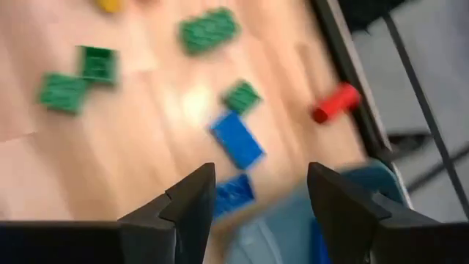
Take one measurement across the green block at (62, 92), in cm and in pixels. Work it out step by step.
Real size ≈ 3.3 cm
Edge pixels: (59, 109), (66, 75)
Size in the image = √((66 - 59)² + (109 - 75)²) = 35 px
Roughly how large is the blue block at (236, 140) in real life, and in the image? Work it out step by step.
Real size ≈ 6.1 cm
Edge pixels: (221, 118), (252, 162)
Size in the image = √((252 - 221)² + (162 - 118)²) = 54 px
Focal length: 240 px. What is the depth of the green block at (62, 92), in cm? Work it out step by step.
Distance = focal length × real size / size in the image = 240 × 3.3 / 35 = 22.6 cm
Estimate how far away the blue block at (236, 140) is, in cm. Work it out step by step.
Distance = focal length × real size / size in the image = 240 × 6.1 / 54 = 27.1 cm
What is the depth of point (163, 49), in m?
0.268
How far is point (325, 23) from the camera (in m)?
0.325
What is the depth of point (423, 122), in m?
1.603
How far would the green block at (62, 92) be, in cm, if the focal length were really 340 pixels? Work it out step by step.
Distance = focal length × real size / size in the image = 340 × 3.3 / 35 = 32.1 cm
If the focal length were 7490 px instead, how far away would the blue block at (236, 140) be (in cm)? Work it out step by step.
Distance = focal length × real size / size in the image = 7490 × 6.1 / 54 = 846.1 cm
